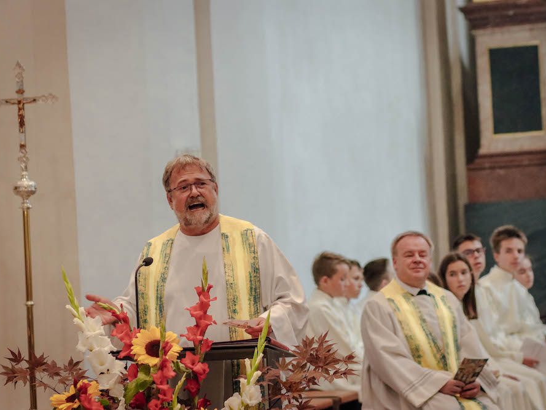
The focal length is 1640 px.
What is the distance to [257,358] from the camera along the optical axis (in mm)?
5250

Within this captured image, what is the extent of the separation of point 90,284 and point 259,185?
14.0 feet

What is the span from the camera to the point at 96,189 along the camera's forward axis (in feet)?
40.3

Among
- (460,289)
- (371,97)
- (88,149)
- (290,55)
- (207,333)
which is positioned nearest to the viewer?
(207,333)

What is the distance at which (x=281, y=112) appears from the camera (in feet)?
57.0

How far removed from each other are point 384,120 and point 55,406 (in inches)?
691

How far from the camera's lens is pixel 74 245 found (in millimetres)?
11864

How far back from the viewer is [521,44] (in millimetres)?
23848

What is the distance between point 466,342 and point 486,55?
1242 centimetres

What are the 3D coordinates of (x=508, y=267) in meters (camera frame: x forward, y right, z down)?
(18.21, 2.61, 0.69)

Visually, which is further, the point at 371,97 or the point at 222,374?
the point at 371,97

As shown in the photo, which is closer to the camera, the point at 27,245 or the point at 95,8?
the point at 27,245

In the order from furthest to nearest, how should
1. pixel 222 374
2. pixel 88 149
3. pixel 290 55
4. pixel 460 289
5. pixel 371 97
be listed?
pixel 371 97 > pixel 290 55 > pixel 460 289 > pixel 88 149 > pixel 222 374

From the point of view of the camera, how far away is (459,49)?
2557cm

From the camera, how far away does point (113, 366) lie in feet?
17.8

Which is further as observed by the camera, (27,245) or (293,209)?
(293,209)

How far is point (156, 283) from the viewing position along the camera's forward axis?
860cm

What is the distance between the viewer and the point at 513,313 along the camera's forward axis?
697 inches

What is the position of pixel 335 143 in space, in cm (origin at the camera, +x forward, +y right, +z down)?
(2031, 77, -76)

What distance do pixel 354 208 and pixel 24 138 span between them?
10.8 m

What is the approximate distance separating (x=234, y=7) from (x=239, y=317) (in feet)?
25.3

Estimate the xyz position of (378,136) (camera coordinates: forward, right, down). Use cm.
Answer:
(2243, 144, -93)

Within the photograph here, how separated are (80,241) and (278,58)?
597 cm
